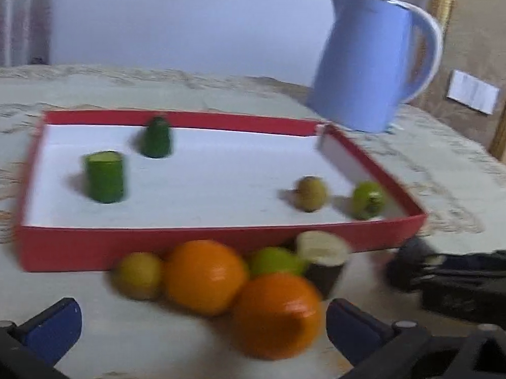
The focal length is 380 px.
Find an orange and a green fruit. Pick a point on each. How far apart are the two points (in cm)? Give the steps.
Orange: pixel (205, 274), depth ≈ 18.6 cm
Green fruit: pixel (369, 198), depth ≈ 30.6 cm
Gap in the image plane ≈ 14.7 cm
Depth gap = 30.6 - 18.6 = 12.0 cm
Total distance = √(gap in the image plane² + depth gap²) = √(14.7² + 12.0²) = 19.0 cm
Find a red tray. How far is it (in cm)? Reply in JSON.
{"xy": [231, 168], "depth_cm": 35.7}
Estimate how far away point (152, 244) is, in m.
0.21
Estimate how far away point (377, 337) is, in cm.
9.5
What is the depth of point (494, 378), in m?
0.06
